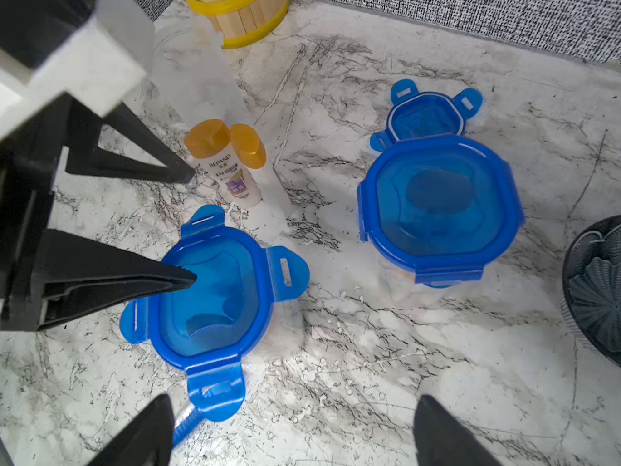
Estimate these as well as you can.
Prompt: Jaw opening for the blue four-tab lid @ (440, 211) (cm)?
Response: I'd estimate 8.6 centimetres.

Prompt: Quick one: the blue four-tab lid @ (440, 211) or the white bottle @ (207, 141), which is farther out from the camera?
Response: The white bottle is the farther one.

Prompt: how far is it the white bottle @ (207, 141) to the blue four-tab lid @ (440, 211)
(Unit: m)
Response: Close to 0.206 metres.

